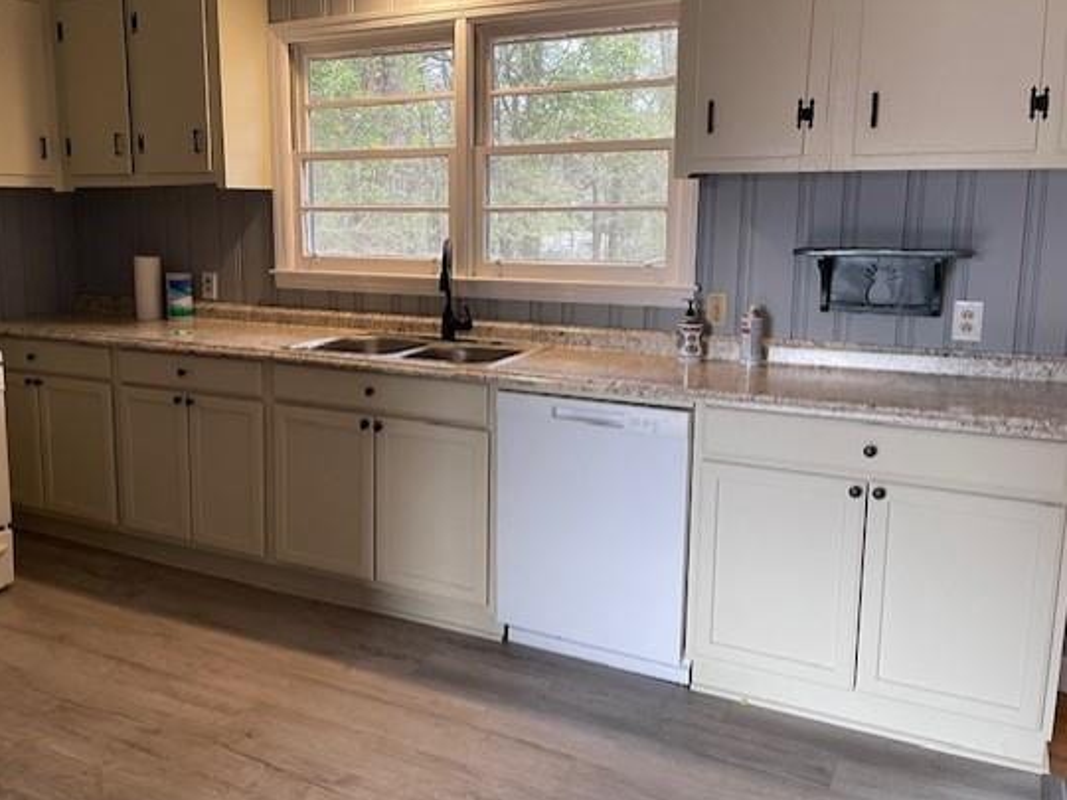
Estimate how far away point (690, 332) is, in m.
2.873
